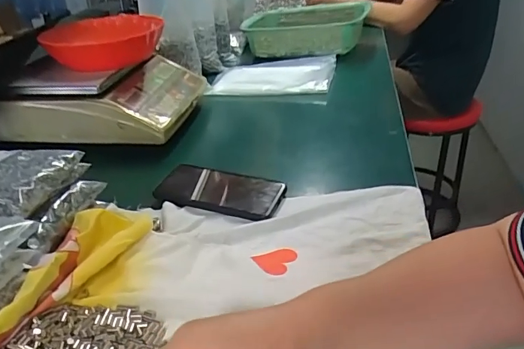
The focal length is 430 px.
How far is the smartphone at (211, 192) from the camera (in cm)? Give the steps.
Edges: (161, 181), (280, 203)
Physical size parallel to the image plane ≈ 15.8 cm
Apparent size = √((280 − 161)² + (203 − 181)²) = 121 px
Distance = focal length × physical size ÷ apparent size = 430 × 15.8 ÷ 121 = 56.1 cm
